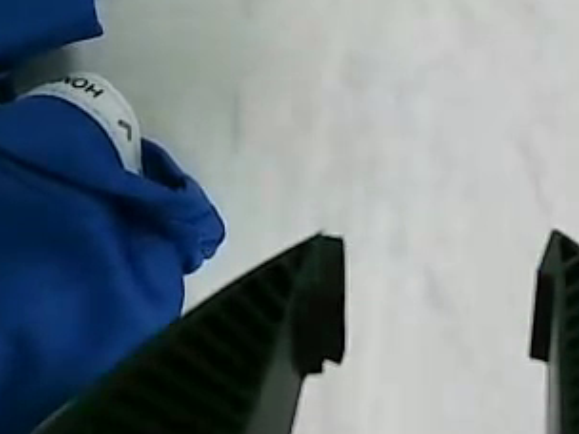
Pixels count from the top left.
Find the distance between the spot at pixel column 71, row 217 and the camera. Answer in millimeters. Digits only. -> 201
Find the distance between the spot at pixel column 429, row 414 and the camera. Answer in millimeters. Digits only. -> 227
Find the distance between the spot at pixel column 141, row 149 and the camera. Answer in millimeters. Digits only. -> 212
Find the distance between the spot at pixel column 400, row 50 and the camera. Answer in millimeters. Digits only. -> 220
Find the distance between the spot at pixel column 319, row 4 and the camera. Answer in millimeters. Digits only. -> 224
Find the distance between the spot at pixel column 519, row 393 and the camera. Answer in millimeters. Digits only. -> 221
